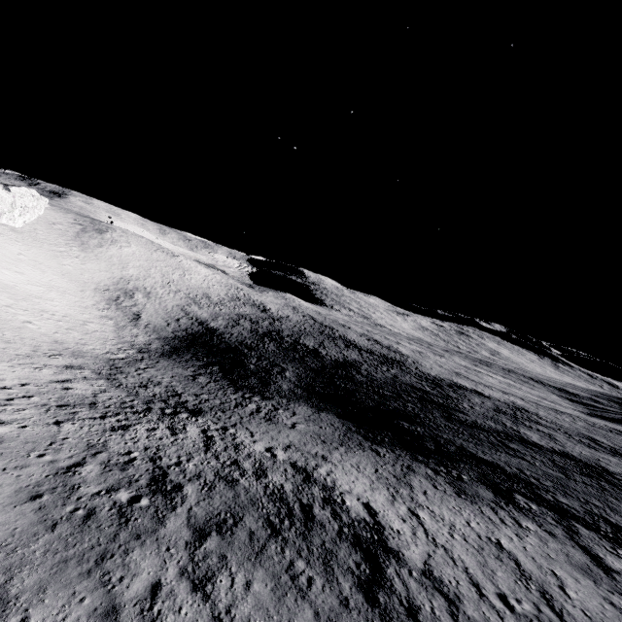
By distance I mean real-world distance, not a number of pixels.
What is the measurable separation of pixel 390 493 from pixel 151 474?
1391cm

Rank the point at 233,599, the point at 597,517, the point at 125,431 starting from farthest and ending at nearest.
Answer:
the point at 597,517
the point at 125,431
the point at 233,599

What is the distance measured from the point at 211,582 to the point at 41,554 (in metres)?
4.87

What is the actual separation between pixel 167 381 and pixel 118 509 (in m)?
27.0

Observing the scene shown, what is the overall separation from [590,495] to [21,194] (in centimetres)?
9528

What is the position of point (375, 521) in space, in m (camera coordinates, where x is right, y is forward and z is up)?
(3.26, 15.68, -10.61)

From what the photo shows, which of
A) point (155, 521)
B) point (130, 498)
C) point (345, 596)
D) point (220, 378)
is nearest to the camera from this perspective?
point (345, 596)

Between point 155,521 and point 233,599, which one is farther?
point 155,521

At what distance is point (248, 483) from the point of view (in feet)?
54.2

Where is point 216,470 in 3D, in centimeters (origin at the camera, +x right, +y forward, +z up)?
(-521, 1709, -879)

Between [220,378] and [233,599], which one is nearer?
[233,599]

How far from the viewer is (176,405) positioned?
28562 millimetres

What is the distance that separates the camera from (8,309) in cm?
3831

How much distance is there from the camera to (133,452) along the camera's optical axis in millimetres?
16688

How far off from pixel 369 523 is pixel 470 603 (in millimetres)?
4928

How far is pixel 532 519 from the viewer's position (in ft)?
64.8

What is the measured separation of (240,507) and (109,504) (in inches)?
205

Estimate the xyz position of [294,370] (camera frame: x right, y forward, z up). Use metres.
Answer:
(-2.80, 54.38, -10.45)

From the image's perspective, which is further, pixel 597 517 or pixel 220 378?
pixel 220 378

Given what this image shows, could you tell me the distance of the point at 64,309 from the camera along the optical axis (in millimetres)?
49188

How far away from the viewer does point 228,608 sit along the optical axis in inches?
346

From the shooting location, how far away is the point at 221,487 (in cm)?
1541

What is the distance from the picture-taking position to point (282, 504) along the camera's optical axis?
15.1m
